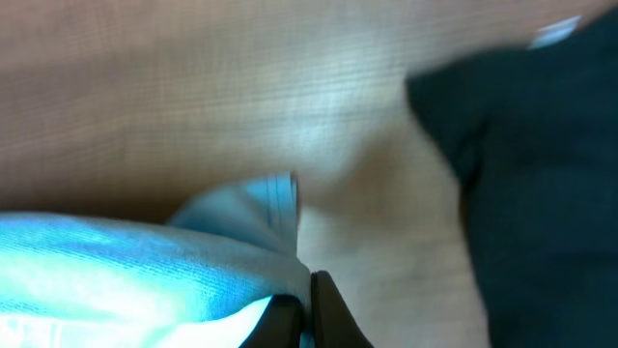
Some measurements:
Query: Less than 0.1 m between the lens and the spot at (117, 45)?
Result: No.
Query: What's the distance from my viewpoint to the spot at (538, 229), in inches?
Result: 6.5 in.
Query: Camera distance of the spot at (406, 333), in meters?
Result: 0.210 m.
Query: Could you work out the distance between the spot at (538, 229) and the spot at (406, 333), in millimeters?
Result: 107 mm.
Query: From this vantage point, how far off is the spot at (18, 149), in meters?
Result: 0.238 m.
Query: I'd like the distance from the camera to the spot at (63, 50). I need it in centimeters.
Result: 22.1 cm.
